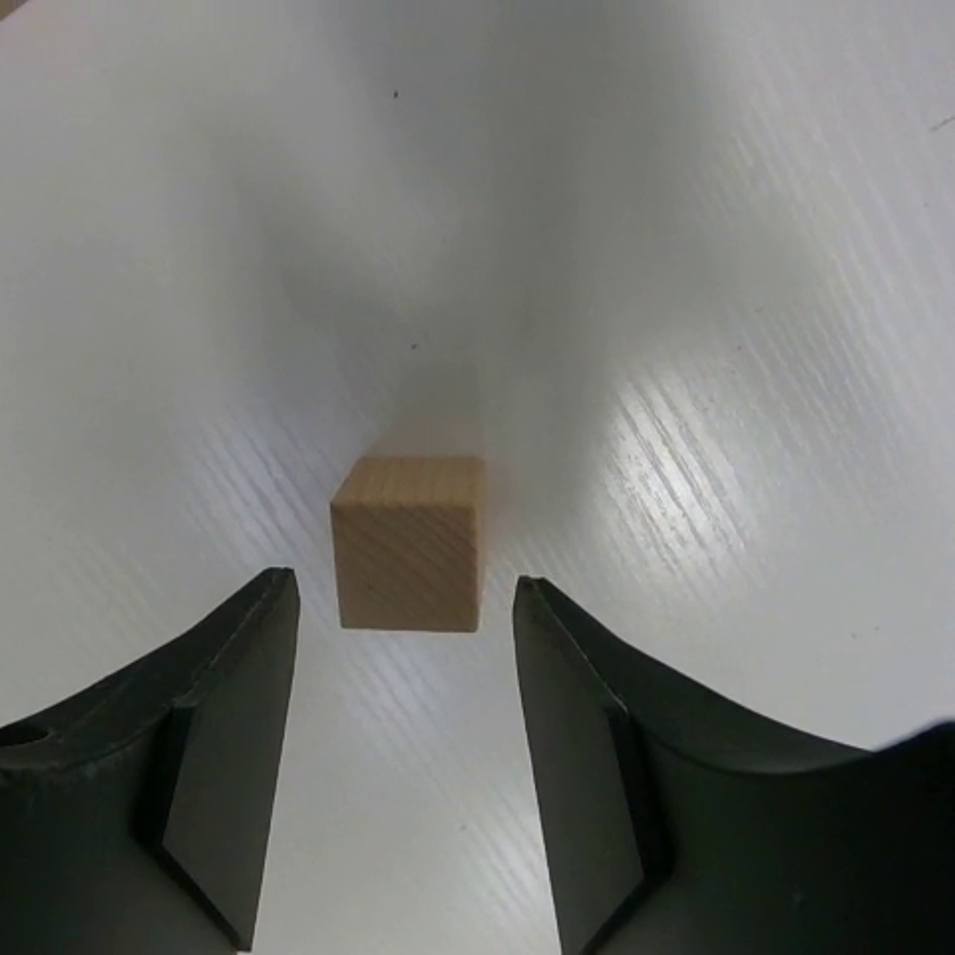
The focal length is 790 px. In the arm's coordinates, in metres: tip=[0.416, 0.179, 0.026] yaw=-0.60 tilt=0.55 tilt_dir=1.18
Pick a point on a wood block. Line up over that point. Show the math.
Wood block: pixel (404, 512)
Spot straight below the gripper: (399, 594)
Offset right in the picture ≈ 0.001 m
Offset up in the picture ≈ 0.016 m
Picture right, in the arm's axes = (cos(yaw), sin(yaw)) = (cos(-0.60), sin(-0.60)) = (0.825, -0.565)
Picture up, in the arm's axes = (-sin(yaw), cos(yaw)) = (0.565, 0.825)
Move = offset right × picture right + offset up × picture up = 0.001 × (0.825, -0.565) + 0.016 × (0.565, 0.825) = (0.010, 0.013) m
New position = tip + move = (0.416, 0.179) + (0.010, 0.013) = (0.426, 0.192) m
Distance to move = √(0.010² + 0.013²) = 0.016 m
Lined up already (within 0.02 m)? 0.016 < 0.02, so yes
